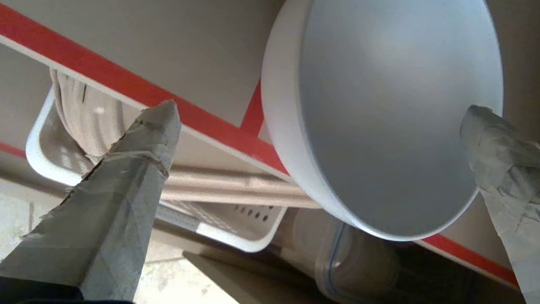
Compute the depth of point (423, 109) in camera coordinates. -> The depth is 17.3 centimetres.
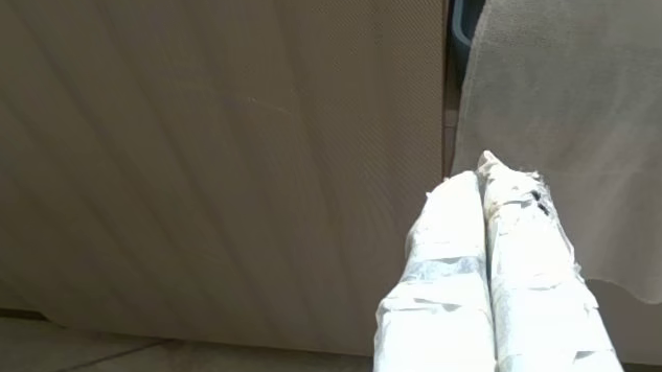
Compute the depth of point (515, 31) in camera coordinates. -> The depth is 32.1 centimetres.
